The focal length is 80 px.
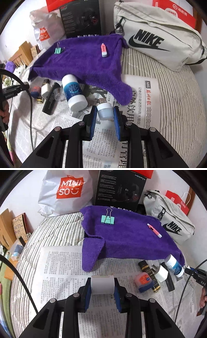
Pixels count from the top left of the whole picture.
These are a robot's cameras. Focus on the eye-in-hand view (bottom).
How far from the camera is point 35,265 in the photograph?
0.126m

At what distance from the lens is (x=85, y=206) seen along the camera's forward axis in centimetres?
29.2

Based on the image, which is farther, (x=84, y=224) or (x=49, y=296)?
(x=84, y=224)

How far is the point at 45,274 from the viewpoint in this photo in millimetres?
120

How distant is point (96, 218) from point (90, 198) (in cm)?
12.7

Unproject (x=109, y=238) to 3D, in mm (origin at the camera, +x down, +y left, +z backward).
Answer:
(-39, -15, -199)

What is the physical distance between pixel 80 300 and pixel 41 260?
13.5cm

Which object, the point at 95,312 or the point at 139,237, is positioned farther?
the point at 139,237

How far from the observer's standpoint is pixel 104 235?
0.204m

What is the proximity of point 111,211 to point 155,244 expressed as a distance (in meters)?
0.202

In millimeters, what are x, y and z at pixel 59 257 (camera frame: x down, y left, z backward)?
(7, 90, -147)

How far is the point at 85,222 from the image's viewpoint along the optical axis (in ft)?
0.583

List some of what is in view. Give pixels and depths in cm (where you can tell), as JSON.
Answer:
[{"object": "white paper roll", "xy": [102, 284], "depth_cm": 9.3}, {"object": "white charger", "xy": [161, 273], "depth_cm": 13.8}, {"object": "black headset box", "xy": [120, 189]}, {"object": "newspaper", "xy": [62, 265], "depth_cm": 13.8}, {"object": "Miniso bag", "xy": [67, 192]}, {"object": "purple towel", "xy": [124, 238], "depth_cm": 21.1}]

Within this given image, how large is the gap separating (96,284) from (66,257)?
94 mm

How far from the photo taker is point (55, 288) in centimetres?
10.9

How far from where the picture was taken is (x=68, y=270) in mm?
136

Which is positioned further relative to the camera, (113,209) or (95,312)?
(113,209)

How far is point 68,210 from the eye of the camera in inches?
10.20
